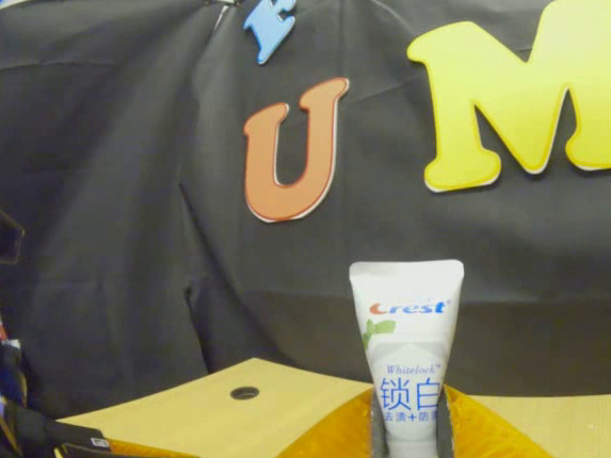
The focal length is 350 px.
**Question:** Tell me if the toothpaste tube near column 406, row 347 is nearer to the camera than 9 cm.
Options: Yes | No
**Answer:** No

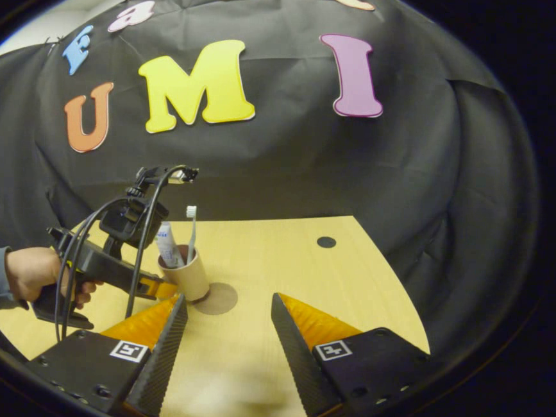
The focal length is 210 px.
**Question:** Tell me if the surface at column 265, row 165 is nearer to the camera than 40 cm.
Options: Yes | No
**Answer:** No

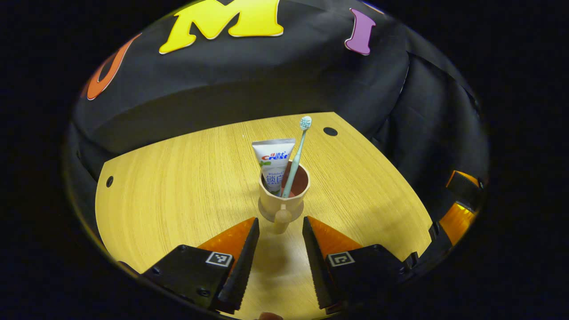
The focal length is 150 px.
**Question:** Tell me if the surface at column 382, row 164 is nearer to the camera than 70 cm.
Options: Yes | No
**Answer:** Yes

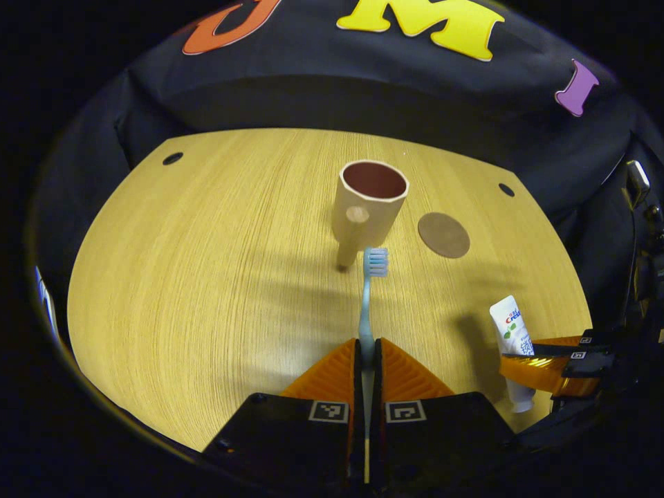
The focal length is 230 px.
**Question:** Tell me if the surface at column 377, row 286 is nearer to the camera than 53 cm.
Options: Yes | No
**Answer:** Yes

